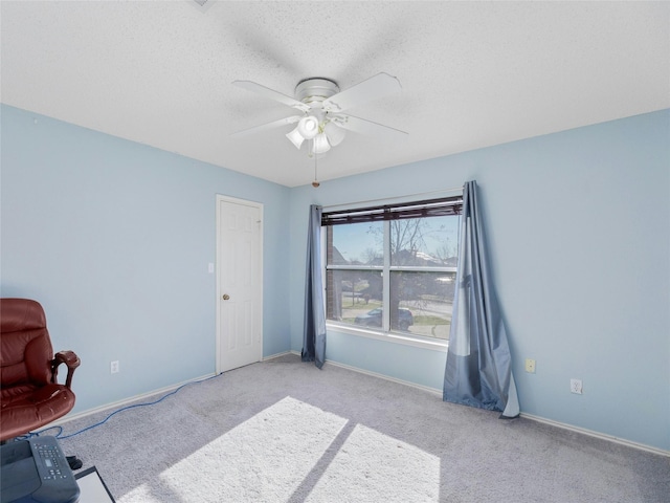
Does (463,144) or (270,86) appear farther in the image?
(463,144)

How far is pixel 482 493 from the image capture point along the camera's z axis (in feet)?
6.10

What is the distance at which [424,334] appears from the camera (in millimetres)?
3463

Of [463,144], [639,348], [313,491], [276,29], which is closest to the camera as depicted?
[276,29]

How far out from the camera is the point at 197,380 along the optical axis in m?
3.46

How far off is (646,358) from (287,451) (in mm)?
2624

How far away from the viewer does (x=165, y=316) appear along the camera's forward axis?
3215 mm

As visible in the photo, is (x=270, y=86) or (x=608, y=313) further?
(x=608, y=313)

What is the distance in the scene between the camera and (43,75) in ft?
6.37

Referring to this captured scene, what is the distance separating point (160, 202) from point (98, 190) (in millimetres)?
520

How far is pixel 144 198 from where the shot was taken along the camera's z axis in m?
3.07

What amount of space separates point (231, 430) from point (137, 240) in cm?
188

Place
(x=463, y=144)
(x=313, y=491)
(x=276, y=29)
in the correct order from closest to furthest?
(x=276, y=29), (x=313, y=491), (x=463, y=144)

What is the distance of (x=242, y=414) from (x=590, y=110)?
3559 millimetres

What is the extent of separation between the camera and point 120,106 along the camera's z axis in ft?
7.57

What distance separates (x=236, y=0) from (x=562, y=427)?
3.56m

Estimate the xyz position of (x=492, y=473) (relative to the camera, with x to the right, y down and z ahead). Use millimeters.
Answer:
(991, 1392, 2031)

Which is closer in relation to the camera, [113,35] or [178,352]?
[113,35]

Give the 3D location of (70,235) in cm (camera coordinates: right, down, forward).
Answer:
(-213, -13, 260)

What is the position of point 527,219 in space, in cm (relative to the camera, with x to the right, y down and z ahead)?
(166, -28, 280)

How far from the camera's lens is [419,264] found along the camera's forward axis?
3521 mm

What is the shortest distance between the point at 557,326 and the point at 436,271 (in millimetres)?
1140

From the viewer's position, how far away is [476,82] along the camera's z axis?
1.98 meters
